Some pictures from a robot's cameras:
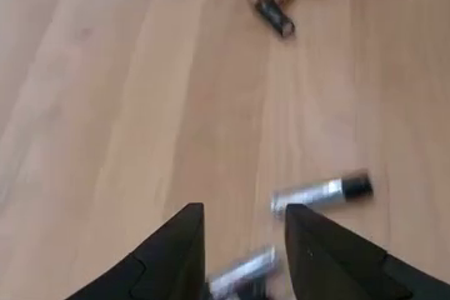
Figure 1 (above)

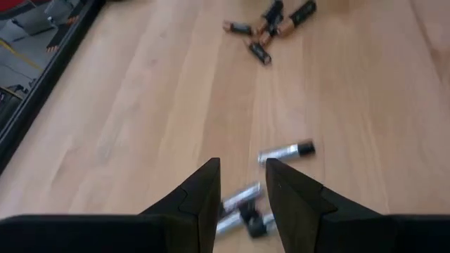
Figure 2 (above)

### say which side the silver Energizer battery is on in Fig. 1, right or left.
right

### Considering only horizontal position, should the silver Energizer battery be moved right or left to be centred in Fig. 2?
left

